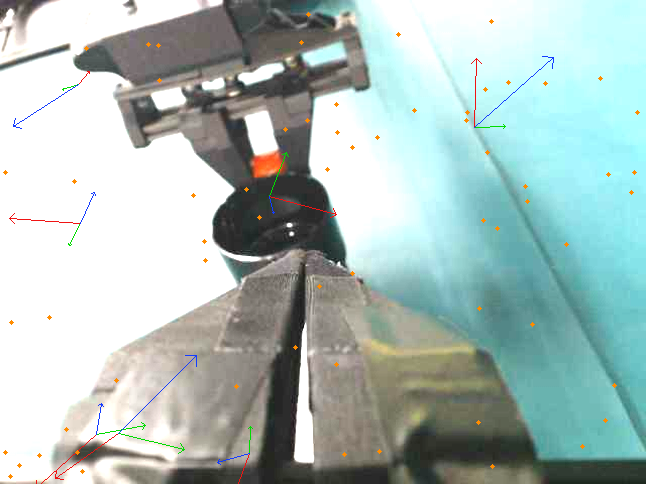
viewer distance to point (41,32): 80.2 centimeters.
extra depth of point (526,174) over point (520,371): 9.9 centimeters.
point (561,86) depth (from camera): 51.6 centimeters.
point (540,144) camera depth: 47.8 centimeters.
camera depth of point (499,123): 50.2 centimeters.
